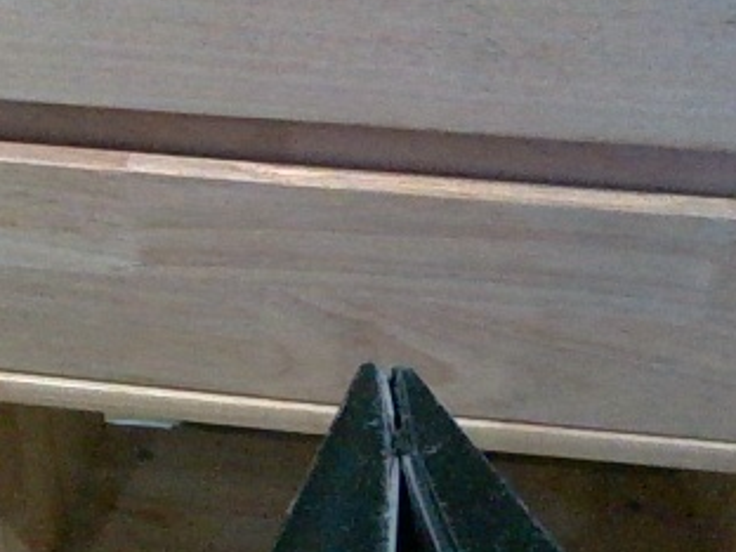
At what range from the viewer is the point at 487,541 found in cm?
7.5

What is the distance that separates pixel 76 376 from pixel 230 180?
14.7 centimetres

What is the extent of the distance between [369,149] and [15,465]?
409mm

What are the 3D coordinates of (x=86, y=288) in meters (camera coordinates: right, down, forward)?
(-0.132, 0.006, 0.433)

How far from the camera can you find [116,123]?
38.9 centimetres

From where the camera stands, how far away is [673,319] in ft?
1.405

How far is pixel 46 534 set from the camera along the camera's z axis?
2.423 feet

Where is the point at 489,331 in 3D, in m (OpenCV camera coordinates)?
(0.054, 0.024, 0.437)

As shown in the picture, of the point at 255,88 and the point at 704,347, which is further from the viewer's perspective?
the point at 704,347

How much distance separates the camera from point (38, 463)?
71.0cm

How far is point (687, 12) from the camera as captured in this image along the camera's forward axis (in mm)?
343

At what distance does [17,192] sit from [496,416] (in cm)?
24.8

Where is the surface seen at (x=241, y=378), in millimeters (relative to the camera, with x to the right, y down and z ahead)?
(-62, 49, 461)

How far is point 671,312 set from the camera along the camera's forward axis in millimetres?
425

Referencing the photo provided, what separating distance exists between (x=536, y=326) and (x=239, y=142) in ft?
0.514

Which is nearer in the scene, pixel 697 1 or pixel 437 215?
pixel 697 1

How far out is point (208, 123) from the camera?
0.387m

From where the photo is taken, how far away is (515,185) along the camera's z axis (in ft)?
1.314

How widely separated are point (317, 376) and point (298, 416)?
0.025 m

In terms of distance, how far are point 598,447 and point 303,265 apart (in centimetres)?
17.4
